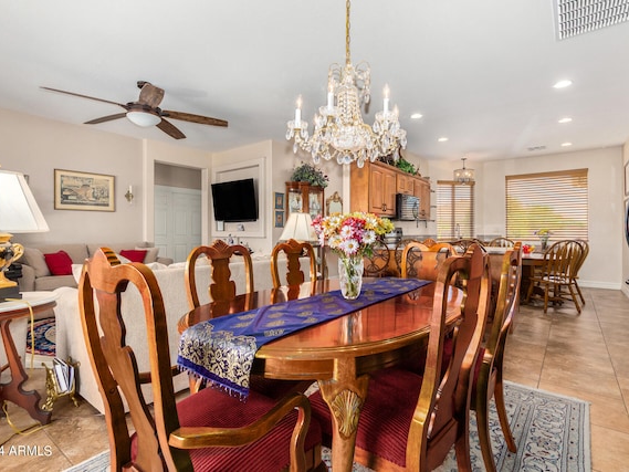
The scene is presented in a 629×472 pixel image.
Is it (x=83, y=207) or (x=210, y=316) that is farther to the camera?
(x=83, y=207)

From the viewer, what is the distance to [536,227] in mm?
7146

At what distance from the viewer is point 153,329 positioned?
770 millimetres

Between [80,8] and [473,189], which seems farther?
[473,189]

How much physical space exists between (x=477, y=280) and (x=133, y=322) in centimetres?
192

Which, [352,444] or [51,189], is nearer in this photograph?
[352,444]

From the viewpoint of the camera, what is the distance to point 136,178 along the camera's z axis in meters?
5.85

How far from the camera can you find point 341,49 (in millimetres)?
2890

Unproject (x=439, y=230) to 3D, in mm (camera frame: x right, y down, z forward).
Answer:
(2888, -125, 7852)

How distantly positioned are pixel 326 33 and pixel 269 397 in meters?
2.57

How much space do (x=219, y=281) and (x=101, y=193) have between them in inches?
179

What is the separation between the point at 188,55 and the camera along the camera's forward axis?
3.09 m

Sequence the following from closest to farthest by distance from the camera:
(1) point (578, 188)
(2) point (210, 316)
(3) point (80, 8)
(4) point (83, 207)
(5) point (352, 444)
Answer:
(5) point (352, 444) < (2) point (210, 316) < (3) point (80, 8) < (4) point (83, 207) < (1) point (578, 188)

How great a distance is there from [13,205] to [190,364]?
1.59 metres

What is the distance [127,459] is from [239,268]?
1.85m

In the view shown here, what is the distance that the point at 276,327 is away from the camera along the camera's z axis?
1.23 m

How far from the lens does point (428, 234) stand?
7.64 m

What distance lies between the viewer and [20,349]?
110 inches

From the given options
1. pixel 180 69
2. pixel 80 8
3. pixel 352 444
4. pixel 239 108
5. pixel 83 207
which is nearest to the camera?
pixel 352 444

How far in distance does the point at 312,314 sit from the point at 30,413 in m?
1.92

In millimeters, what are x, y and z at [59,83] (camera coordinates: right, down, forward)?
(-2655, -1590, 3719)

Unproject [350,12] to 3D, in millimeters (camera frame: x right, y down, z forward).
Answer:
(258, -1556, 2402)

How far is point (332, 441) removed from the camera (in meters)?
1.17
